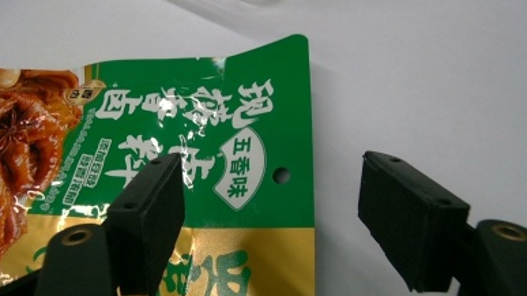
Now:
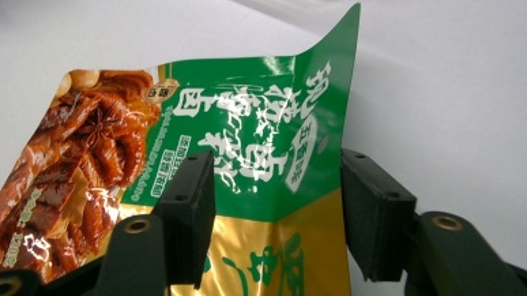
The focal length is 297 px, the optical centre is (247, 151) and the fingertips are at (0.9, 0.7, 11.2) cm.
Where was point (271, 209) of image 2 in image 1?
[194, 214]
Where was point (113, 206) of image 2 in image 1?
[18, 217]
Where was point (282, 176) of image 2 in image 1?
[207, 181]
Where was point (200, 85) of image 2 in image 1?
[127, 86]
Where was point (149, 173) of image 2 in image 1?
[62, 180]
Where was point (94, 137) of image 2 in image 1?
[5, 141]
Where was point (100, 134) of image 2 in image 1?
[12, 138]
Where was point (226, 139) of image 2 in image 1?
[148, 142]
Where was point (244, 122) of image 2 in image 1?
[169, 124]
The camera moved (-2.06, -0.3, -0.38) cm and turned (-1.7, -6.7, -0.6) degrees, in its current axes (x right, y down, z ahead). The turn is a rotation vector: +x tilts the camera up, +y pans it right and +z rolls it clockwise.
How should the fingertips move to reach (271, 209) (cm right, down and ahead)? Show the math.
In image 1: (194, 214)
Lens distortion: small
With the camera's turn undone = (194, 214) rotated by (1.7, 6.7, 0.6) degrees = (229, 204)
Disparity in x = 229 − 271 = -42 px
Pixels from centre = 229 − 247 = -18 px
Depth = (focal length × move right − pixels from centre × move ahead) / disparity = (297 × (-2.06) − (-18) × (-0.38)) / (-42) = (-611.82 − 6.84) / (-42) = -618.66 / (-42) = 14.7 cm
Right of the camera = (x − centre x) × depth / focal length = (271 − 247) × 14.7 / 297 = 1.2 cm
Down from the camera = (y − centre y) × depth / focal length = (209 − 151) × 14.7 / 297 = 2.9 cm
From the fingertips = (right, down, depth) − fingertips = (1.2, 2.9, 14.7) − (0.9, 0.7, 11.2) = (0.3, 2.2, 3.5) cm
Between the fingers? no
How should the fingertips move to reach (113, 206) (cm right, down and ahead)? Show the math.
In image 1: (18, 217)
Lens distortion: small
With the camera's turn undone = (18, 217) rotated by (1.7, 6.7, 0.6) degrees = (70, 201)
Disparity in x = 70 − 113 = -43 px
Pixels from centre = 70 − 247 = -177 px
Depth = (focal length × move right − pixels from centre × move ahead) / disparity = (297 × (-2.06) − (-177) × (-0.38)) / (-43) = (-611.82 − 67.26) / (-43) = -679.08 / (-43) = 15.8 cm
Right of the camera = (x − centre x) × depth / focal length = (113 − 247) × 15.8 / 297 = -7.1 cm
Down from the camera = (y − centre y) × depth / focal length = (206 − 151) × 15.8 / 297 = 2.9 cm
From the fingertips = (right, down, depth) − fingertips = (-7.1, 2.9, 15.8) − (0.9, 0.7, 11.2) = (-8.0, 2.2, 4.6) cm
Between the fingers? no
